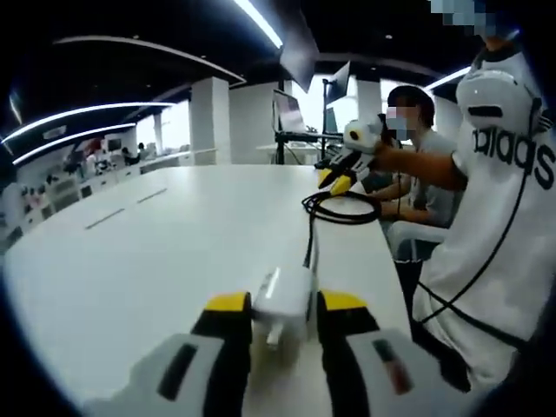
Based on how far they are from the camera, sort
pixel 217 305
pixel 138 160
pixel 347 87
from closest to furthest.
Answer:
pixel 217 305 → pixel 347 87 → pixel 138 160

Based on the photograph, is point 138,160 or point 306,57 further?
point 138,160

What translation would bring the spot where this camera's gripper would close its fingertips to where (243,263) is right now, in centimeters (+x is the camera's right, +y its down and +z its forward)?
(-3.9, 1.1, 6.9)

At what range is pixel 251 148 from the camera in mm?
5036

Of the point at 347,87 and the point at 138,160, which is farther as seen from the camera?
the point at 138,160

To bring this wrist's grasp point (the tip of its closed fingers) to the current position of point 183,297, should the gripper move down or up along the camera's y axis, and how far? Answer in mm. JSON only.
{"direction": "down", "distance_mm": 33}

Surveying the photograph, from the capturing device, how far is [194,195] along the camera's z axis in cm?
43.9

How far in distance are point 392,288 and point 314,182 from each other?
0.419 meters

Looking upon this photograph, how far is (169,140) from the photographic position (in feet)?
15.054

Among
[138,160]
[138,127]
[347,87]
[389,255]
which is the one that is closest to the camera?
[389,255]

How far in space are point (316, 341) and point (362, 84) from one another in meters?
5.311

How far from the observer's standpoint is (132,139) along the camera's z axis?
425.8cm

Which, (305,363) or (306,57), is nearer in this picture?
(305,363)

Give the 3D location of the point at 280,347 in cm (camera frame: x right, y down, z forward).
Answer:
(-0.1, 9.7, 10.1)

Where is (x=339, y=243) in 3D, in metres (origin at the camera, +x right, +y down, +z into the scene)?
(0.075, 0.046, 0.226)

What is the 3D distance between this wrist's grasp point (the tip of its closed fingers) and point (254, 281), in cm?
5.3

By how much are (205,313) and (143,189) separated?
671mm

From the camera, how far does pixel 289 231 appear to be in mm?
262

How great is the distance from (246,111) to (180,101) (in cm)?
213.7

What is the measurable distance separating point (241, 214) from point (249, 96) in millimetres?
5406

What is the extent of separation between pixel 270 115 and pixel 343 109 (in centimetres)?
198.5

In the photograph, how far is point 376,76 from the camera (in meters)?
3.411

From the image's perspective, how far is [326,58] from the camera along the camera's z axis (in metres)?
2.956

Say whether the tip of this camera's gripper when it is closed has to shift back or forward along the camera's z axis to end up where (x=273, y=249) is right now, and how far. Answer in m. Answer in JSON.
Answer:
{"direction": "forward", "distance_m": 0.096}

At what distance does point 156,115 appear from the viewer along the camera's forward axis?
444.2 cm

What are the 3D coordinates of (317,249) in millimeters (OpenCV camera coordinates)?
(44, 50, 217)

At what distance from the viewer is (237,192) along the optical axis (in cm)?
44.4
